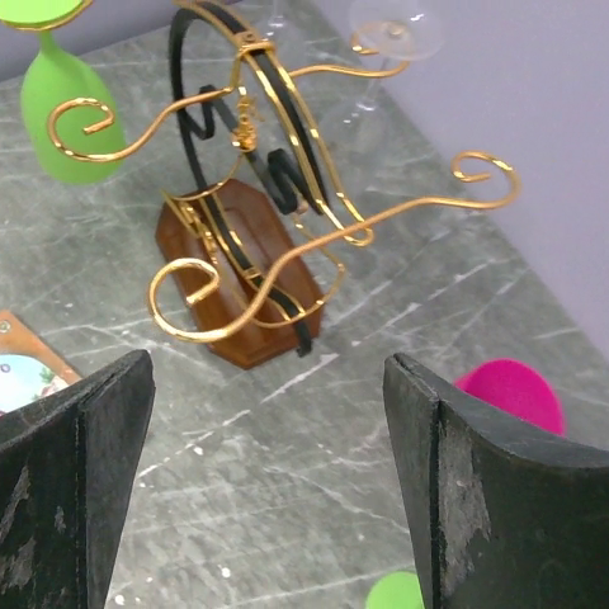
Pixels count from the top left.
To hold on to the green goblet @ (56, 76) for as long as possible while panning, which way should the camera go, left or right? Left.
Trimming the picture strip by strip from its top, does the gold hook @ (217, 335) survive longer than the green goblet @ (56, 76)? Yes.
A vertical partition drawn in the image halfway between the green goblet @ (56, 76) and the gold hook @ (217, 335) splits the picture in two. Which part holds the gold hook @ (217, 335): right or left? Right.
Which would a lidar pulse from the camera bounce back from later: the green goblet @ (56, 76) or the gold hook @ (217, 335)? The green goblet.
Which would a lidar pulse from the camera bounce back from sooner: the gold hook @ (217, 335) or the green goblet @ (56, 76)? The gold hook.
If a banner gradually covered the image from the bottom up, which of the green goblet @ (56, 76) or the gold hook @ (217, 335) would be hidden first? The gold hook.
